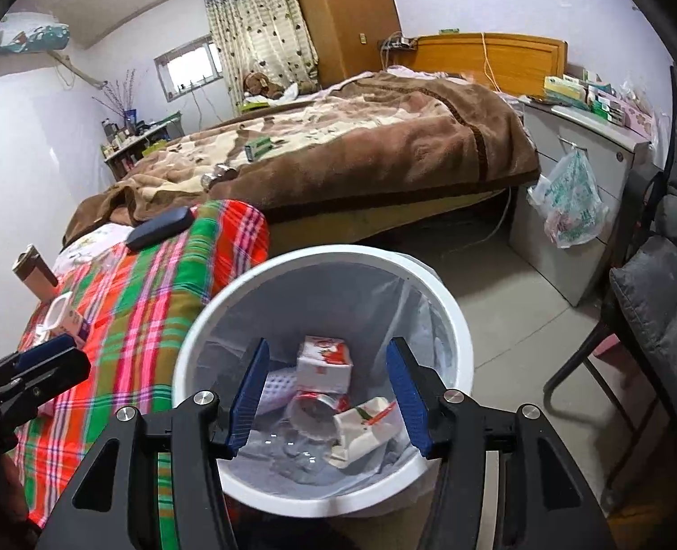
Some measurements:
**How far is the strawberry milk carton at 325,364 from me, looking through this camera?**
247 millimeters

**Is it the case that the white lined trash bin at 439,293 lies farther from the camera than point 125,139?**
No

**Can you measure the white lined trash bin at 439,293 to the strawberry milk carton at 325,364?**
121 millimeters

**Give me the depth of point 470,213.**
820 millimeters

**camera to point 198,464 distance pls**
47 millimeters

**What distance separates point 496,129 from the camera?**
643 millimeters

**Given 1700 millimeters, is point 404,89 nearer the camera than that?**
Yes

